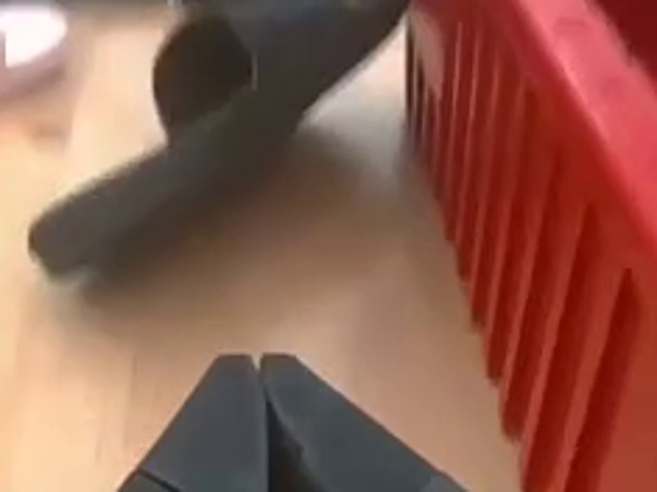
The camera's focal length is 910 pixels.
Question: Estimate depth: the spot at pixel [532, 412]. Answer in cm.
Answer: It's 35.4 cm away.

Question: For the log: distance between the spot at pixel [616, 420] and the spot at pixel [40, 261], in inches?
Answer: I get 10.5 in.

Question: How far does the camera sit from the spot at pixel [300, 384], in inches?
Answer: The depth is 3.8 in.

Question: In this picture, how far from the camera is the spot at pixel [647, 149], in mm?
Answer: The camera is 216 mm from the spot at pixel [647, 149].

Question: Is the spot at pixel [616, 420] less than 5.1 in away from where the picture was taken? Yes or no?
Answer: No

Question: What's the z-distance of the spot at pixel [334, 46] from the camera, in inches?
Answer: Roughly 19.1 in.

